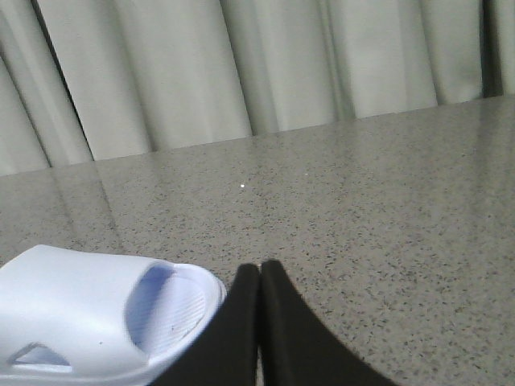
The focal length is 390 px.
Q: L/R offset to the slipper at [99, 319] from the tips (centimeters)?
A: Left 8.1 centimetres
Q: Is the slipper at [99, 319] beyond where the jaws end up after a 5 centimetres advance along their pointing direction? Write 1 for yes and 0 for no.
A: 1
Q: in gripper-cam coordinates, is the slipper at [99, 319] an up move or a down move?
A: Down
